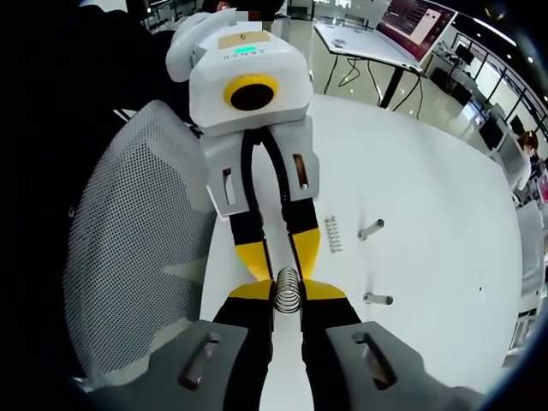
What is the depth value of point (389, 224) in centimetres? 25.7
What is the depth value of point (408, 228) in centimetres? 25.3
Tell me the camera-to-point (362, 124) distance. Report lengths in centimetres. 35.6
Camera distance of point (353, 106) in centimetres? 38.5
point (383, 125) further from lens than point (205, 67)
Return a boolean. true
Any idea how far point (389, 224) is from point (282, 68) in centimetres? 27.7
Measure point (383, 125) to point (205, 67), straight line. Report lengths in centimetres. 43.3
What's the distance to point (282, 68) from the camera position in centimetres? 6.4
